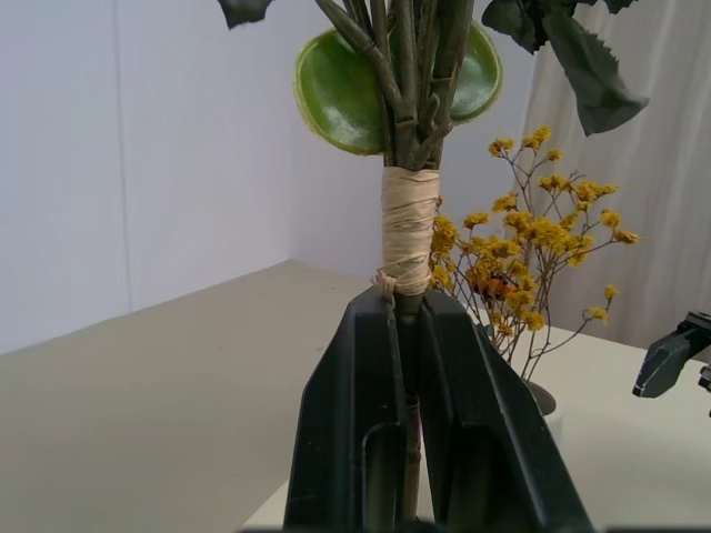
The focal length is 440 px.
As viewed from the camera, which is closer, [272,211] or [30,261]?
[30,261]

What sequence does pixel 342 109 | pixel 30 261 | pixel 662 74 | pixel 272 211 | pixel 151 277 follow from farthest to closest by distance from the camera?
pixel 662 74 → pixel 272 211 → pixel 151 277 → pixel 30 261 → pixel 342 109

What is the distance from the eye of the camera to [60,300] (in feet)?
1.822

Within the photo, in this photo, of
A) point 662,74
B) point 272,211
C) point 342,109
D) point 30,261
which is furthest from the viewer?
point 662,74

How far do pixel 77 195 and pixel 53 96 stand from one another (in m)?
0.118

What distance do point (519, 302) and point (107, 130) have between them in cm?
55.8

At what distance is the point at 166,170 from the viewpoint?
2.137ft

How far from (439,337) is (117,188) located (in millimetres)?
629

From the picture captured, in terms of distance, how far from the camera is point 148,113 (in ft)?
1.992

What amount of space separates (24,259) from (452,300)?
0.586 metres

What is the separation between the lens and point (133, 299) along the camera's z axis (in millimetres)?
650

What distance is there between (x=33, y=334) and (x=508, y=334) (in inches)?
22.10

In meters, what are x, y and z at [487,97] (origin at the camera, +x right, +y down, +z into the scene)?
(0.028, -0.037, 0.093)

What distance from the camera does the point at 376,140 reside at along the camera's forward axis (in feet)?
0.288

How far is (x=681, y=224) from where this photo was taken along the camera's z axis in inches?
46.85

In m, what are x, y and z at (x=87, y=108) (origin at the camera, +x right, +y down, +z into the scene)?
(-0.330, -0.199, 0.535)

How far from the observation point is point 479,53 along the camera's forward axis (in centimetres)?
9.1

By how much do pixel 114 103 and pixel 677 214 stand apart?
4.441 feet

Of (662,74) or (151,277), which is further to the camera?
(662,74)

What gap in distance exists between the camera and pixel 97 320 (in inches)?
23.82

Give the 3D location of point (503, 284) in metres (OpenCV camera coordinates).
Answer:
(0.084, 0.009, 0.245)

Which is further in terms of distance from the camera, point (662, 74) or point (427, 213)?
point (662, 74)

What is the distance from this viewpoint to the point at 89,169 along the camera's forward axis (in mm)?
553
